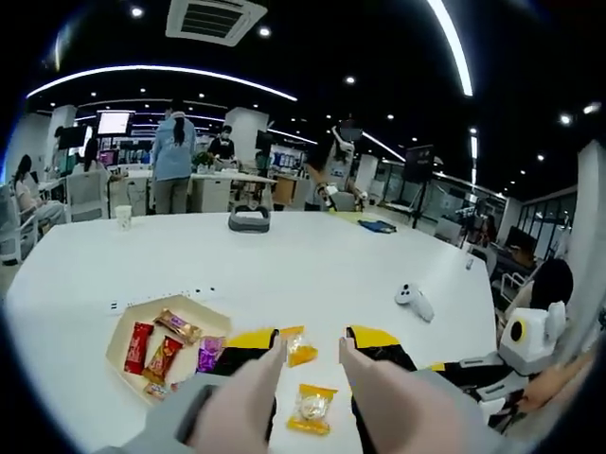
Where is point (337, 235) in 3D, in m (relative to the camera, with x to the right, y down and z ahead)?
(0.136, 0.007, 0.949)

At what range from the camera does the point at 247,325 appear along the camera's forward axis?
317mm

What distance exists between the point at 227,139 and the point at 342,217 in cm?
333.4

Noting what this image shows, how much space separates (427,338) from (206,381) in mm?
456

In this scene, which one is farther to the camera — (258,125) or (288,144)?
(288,144)

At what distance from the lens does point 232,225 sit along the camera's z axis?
2.392 feet

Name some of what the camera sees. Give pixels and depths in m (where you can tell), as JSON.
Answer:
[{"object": "shallow cream container", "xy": [123, 333]}, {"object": "orange-yellow wrapped candy", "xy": [301, 349], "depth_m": 0.271}]

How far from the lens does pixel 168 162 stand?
4.644 feet

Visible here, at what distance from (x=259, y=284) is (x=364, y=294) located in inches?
10.40

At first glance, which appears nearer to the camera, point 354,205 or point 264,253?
point 264,253

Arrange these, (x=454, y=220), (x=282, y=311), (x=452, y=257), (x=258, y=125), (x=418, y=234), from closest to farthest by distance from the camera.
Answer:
(x=282, y=311)
(x=452, y=257)
(x=418, y=234)
(x=454, y=220)
(x=258, y=125)

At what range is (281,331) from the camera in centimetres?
30.2

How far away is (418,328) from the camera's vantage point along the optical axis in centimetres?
37.6

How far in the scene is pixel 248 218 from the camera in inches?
29.23

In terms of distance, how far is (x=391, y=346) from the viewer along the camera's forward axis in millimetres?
69

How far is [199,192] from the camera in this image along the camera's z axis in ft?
7.937

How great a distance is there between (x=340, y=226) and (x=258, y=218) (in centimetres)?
50.9

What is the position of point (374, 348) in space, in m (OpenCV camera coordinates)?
(0.027, 0.048, 0.071)
